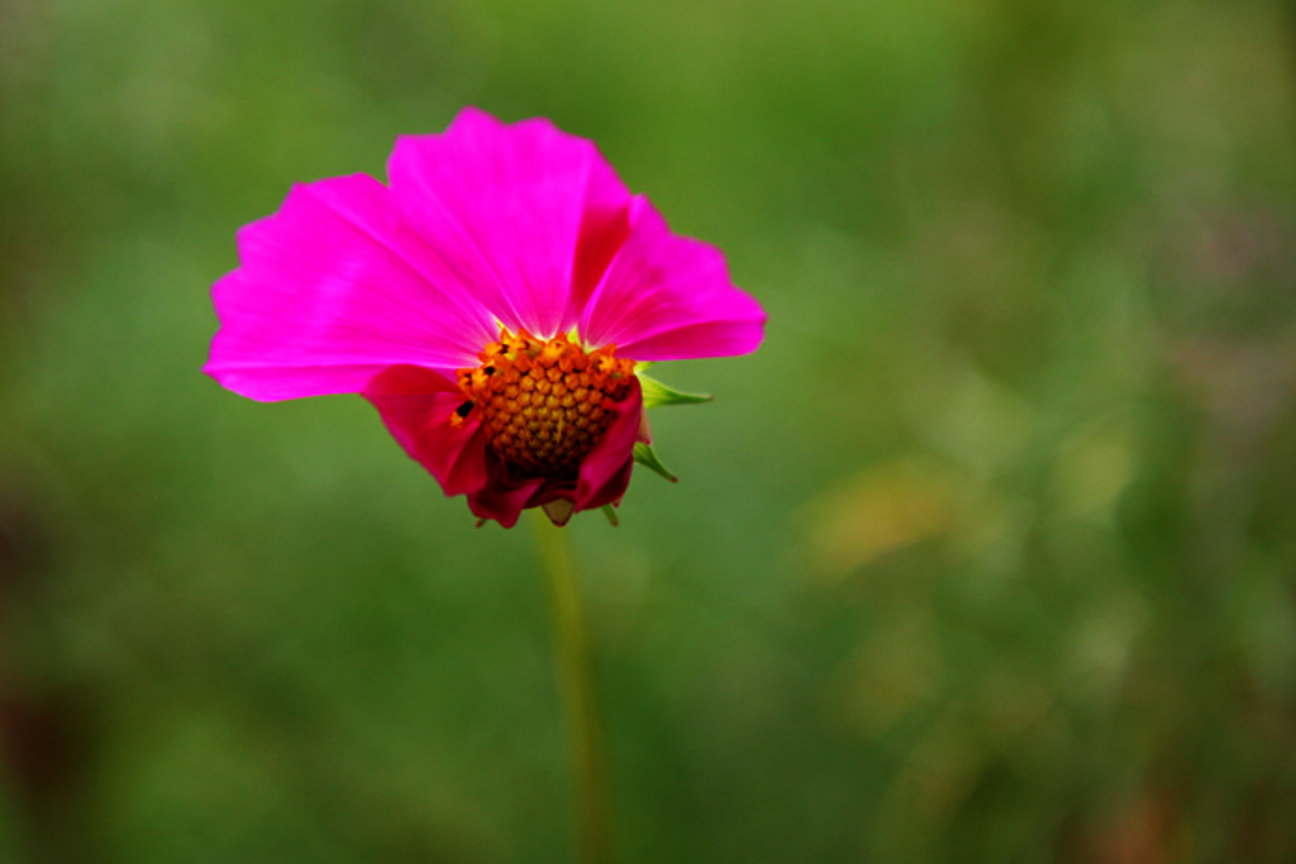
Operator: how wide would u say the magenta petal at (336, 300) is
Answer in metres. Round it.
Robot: About 0.02 metres.
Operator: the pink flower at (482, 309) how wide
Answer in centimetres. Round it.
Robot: About 5 centimetres.
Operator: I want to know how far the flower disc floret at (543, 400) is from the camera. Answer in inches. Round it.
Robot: The depth is 6 inches.
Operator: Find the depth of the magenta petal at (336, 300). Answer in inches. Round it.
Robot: Maybe 6 inches.
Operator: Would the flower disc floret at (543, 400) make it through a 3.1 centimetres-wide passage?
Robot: Yes.
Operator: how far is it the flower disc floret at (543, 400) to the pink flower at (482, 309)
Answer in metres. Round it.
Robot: Just about 0.01 metres.
